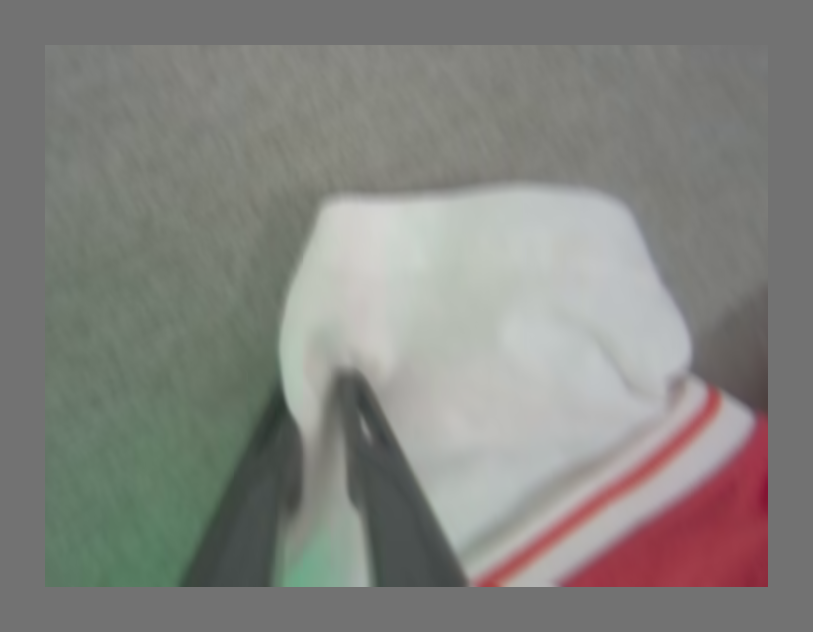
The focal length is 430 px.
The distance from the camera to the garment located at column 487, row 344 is 10.5 cm.
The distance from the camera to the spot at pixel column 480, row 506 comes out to 10.2 cm.
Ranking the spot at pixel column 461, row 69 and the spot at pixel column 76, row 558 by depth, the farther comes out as the spot at pixel column 461, row 69.
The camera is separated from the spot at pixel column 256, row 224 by 9.7 cm.
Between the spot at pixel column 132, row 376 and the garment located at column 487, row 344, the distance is 8.3 cm.
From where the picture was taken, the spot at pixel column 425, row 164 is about 11.0 cm away.
